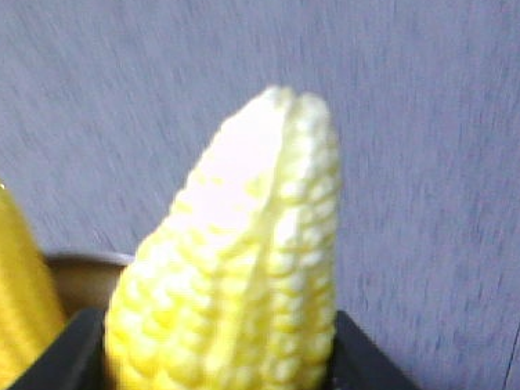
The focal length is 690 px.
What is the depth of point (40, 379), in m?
0.09
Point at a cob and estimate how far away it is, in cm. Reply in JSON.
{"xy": [219, 325], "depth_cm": 9.4}
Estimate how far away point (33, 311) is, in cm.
17.6
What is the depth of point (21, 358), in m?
0.17
